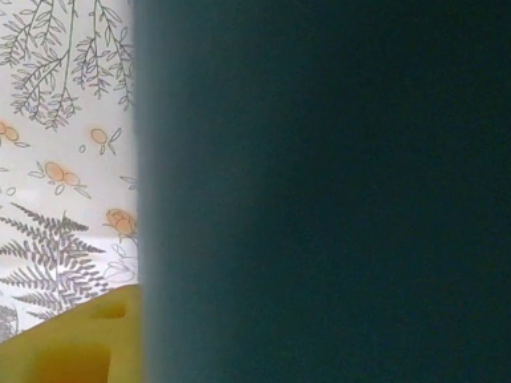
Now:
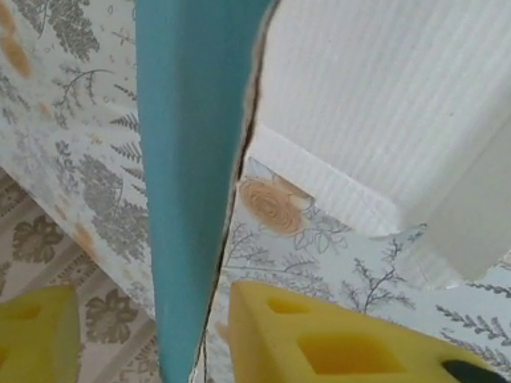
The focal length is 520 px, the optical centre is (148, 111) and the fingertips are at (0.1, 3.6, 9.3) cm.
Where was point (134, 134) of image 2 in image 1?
[20, 260]
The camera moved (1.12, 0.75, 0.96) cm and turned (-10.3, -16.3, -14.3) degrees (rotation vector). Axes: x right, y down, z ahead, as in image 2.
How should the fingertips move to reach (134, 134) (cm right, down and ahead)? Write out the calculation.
In image 1: (20, 260)
Lens distortion: small, but there's too little parallax to triangulate reliably
Estimated depth ≈ 35.4 cm
Right of the camera = (x - centre x) × depth / focal length = (134 - 148) × 35.4 / 520 = -1.0 cm
Down from the camera = (y - centre y) × depth / focal length = (134 - 111) × 35.4 / 520 = 1.6 cm
From the fingertips = (right, down, depth) - fingertips = (-1.0, 1.6, 35.4) - (0.1, 3.6, 9.3) = (-1.1, -2.0, 26.1) cm
Between the fingers? no
